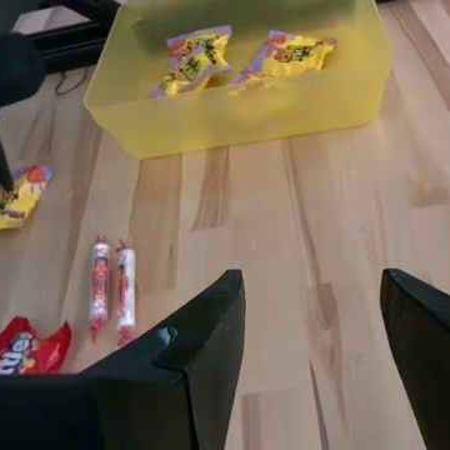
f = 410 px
How far laterally do the gripper fingers have to travel to be aligned with the red packet at column 21, row 354 in centimetres? Use a full sentence.
For the fingers to line up with the red packet at column 21, row 354, the hand should shift 18.2 cm left.

Does aligning the hand with the yellow packet at column 5, row 206 involve moving right?
Nope.

Project the fingertip-to-red packet at column 21, row 354 vector onto the approach axis: how long is it in centimetres? Use a full sentence.
The forward distance from the fingertips along the tool axis to the red packet at column 21, row 354 is 11.9 cm.

How much do I need to move up or down, in my own frame, to center the gripper on the red packet at column 21, row 354 in centimetres? Use a full sentence.
In the tool frame, the red packet at column 21, row 354's up/down displacement from the approach line is 11.7 cm down.

how much further does the gripper need to advance to be level with the yellow packet at column 5, row 206
(in centimetres) Use a full sentence.
The fingertips would draw even with the yellow packet at column 5, row 206 after a forward move of 24.0 cm.

